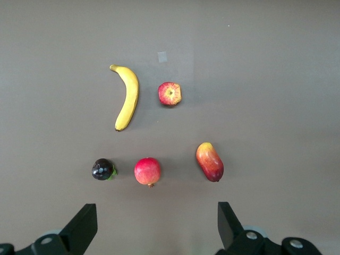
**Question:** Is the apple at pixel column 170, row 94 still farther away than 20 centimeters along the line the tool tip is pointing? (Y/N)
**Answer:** Y.

